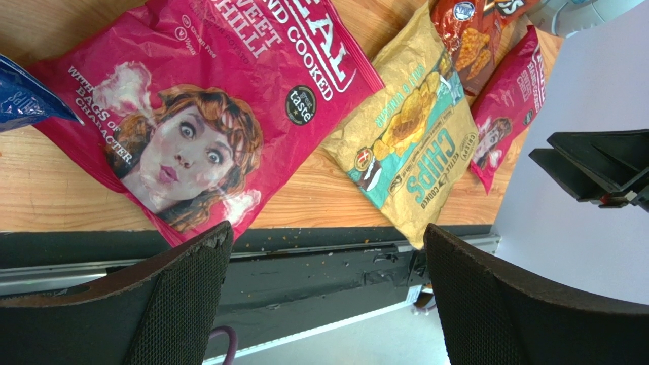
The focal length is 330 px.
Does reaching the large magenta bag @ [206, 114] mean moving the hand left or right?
Left
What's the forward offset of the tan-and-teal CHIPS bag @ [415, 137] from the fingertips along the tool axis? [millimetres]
Around 250 mm
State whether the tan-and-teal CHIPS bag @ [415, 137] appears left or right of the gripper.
Right
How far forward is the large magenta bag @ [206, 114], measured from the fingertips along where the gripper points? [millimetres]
Around 111 mm
